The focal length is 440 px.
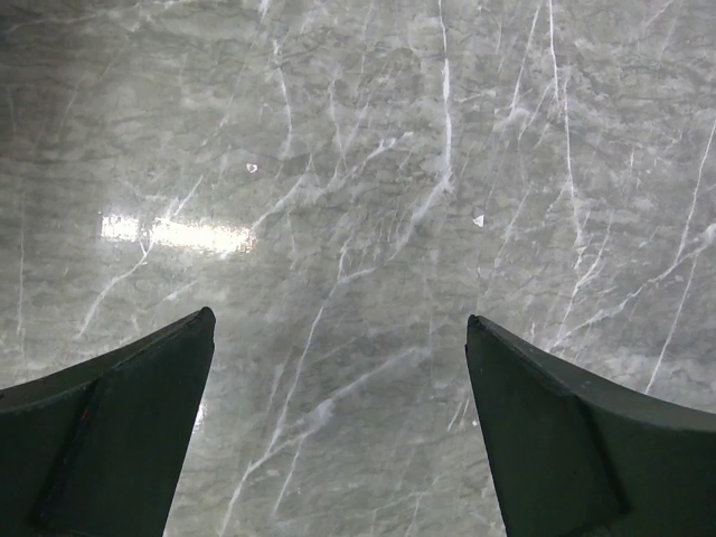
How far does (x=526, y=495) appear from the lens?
9.8 cm

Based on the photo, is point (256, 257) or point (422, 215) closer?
point (256, 257)

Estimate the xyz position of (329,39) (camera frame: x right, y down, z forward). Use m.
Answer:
(-0.020, -0.169, 0.318)

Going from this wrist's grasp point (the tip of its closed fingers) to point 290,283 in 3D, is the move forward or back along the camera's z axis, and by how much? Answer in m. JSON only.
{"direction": "forward", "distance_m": 0.162}

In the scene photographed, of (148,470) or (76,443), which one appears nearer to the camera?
(76,443)

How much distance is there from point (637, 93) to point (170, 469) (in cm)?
44.6

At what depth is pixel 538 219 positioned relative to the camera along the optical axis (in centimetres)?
35.6

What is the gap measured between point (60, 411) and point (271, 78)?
0.933 feet

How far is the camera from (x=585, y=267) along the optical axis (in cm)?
36.6

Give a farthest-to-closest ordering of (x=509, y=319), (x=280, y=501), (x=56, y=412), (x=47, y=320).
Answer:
(x=509, y=319) > (x=280, y=501) > (x=47, y=320) > (x=56, y=412)

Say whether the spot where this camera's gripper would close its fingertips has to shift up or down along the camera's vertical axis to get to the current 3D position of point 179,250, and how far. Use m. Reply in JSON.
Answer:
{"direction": "up", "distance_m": 0.032}

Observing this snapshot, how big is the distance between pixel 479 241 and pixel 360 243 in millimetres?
96

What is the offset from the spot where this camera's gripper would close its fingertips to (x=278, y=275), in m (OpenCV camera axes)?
(-0.049, -0.014, 0.160)

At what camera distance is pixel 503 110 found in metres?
0.349

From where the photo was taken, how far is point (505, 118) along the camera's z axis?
0.350 m

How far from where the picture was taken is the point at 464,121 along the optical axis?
0.342 m

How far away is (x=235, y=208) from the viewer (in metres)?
0.303

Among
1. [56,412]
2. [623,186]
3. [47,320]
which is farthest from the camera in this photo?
[623,186]

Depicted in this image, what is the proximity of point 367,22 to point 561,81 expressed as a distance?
0.169 meters

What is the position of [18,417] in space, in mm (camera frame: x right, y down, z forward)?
(-50, 22, 65)

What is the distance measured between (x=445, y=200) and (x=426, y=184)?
0.020 m

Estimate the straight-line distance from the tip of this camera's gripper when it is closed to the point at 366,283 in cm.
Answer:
17.5

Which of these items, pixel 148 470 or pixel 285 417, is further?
pixel 285 417

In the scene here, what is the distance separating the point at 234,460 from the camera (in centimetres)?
30.3

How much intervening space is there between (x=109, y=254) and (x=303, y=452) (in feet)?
0.624

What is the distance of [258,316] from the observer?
30.6 centimetres

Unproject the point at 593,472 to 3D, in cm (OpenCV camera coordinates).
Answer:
(3.8, 3.3, 7.0)
